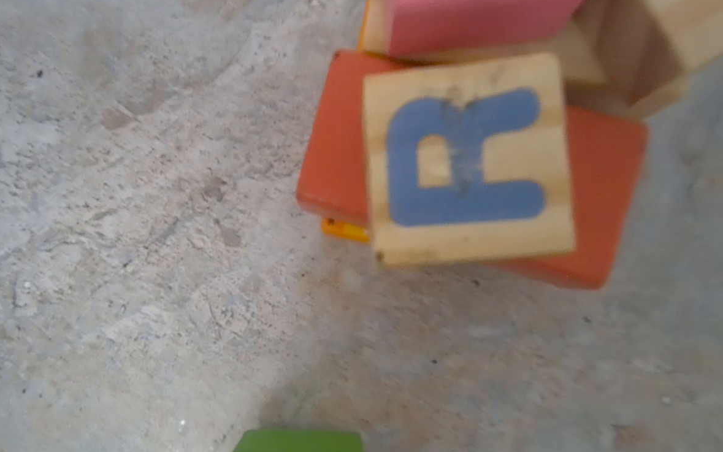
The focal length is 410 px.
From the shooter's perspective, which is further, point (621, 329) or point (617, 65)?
point (621, 329)

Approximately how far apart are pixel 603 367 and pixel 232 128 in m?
0.112

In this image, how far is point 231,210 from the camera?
110mm

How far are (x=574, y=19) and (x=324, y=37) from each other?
0.192 feet

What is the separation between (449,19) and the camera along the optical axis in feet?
0.245

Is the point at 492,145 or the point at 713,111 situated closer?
the point at 492,145

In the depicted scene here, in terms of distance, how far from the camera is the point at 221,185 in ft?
0.363

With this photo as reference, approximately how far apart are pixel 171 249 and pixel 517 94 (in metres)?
0.089

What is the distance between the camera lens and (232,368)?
0.106m

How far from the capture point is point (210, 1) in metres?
0.116

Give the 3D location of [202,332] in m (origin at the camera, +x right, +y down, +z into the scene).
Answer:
(-0.044, 0.027, 0.106)

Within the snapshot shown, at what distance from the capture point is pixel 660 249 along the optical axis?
0.115 m

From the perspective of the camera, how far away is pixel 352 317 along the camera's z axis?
0.109 metres

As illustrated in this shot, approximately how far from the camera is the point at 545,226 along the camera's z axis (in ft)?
0.222

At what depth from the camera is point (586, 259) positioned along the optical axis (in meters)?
0.082

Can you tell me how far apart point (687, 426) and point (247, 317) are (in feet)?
0.369

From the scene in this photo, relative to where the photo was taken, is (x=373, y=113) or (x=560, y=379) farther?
(x=560, y=379)

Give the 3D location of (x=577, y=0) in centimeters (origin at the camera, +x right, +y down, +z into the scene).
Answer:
(3.3, -3.3, 7.5)

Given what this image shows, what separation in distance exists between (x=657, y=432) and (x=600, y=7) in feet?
0.306

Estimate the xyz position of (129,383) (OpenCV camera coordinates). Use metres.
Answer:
(-0.065, 0.041, 0.104)

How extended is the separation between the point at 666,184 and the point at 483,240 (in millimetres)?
76
